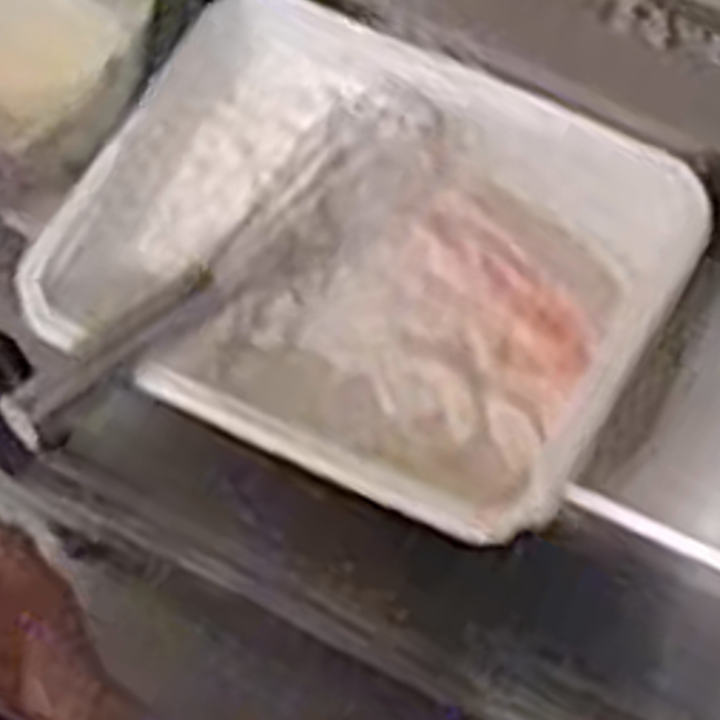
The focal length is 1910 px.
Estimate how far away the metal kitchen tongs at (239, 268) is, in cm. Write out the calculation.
Edge pixels: (32, 452), (429, 103)
True span ≈ 23.4 cm
Span in the image = sqrt((429 - 32)^2 + (452 - 103)^2) = 529 px
Depth = focal length * true span / span in the image = 1910 * 23.4 / 529 = 84.5 cm
